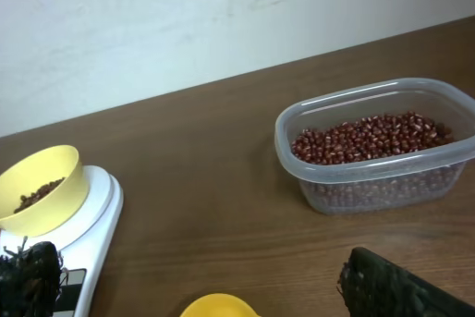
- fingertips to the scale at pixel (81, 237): 11 inches
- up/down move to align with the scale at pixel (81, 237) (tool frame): Down: 6 inches
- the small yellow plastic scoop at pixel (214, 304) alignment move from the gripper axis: Right: 0 inches, down: 5 inches
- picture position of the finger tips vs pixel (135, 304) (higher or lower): Higher
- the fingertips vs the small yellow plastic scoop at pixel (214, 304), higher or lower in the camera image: Higher
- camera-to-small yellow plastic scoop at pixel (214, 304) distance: 8 inches
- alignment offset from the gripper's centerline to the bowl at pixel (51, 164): Left: 8 inches, down: 4 inches
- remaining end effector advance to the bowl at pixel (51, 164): 11 inches
